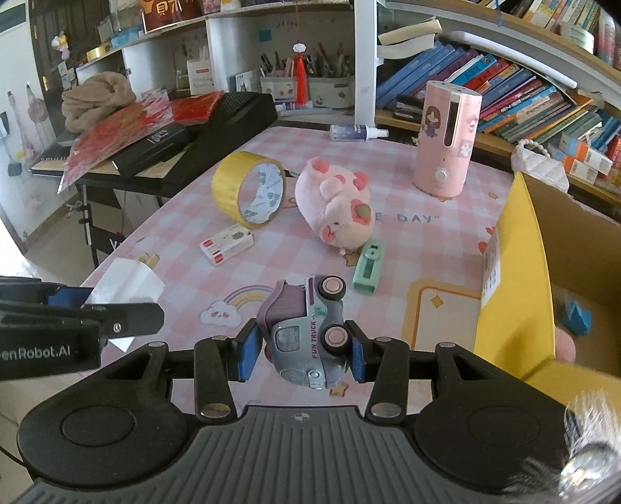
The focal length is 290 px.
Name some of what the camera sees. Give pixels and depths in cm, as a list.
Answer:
- toy truck (306, 333): 12.0 cm
- yellow box (516, 271): 17.9 cm
- table (438, 232): 33.8 cm

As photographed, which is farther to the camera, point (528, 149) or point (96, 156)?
point (96, 156)

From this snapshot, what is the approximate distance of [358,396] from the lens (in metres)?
0.20

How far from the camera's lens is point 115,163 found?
0.45 m

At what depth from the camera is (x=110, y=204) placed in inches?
70.30

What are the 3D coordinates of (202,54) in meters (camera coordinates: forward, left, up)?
(0.690, 0.299, 0.624)

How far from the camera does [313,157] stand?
0.50 m

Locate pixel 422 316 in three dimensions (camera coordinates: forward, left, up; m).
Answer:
(0.253, -0.115, -0.055)

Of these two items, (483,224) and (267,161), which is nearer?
(267,161)

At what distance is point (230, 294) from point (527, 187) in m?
0.32

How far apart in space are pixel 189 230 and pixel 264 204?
0.346 ft

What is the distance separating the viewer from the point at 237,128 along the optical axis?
1.771ft

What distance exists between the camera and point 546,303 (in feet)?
0.38

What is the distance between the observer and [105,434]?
0.135ft

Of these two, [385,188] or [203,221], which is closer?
[203,221]

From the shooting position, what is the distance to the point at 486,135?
0.52m

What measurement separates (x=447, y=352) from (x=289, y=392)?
6.30 inches

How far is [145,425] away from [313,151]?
1.724ft
